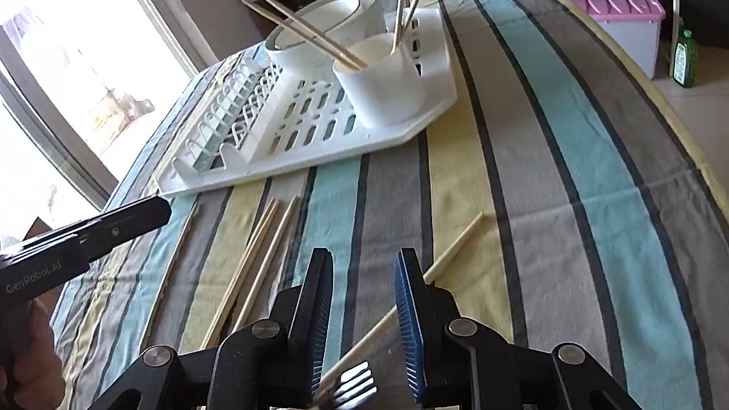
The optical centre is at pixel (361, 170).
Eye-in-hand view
(1) What are the camera-frame x, y, z coordinates of the white cup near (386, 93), in cm? The axes are x right, y up, z backward.
Solution: [2.2, 6.3, -29.1]
